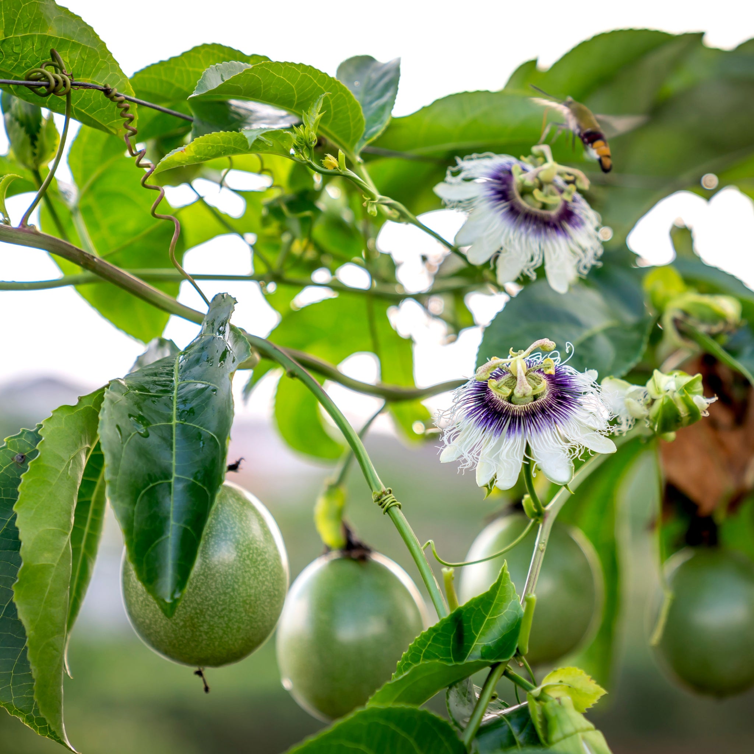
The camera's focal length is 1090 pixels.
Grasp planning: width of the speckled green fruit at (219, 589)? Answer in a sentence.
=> To grasp the speckled green fruit at (219, 589), the gripper must open about 0.064 m.
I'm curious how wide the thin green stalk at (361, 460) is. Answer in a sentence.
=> The real width of the thin green stalk at (361, 460) is roughly 0.004 m.
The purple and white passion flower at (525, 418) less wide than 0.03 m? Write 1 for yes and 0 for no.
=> 0
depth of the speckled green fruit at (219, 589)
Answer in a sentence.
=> Relative to the camera, the speckled green fruit at (219, 589) sits at a depth of 0.421 m.
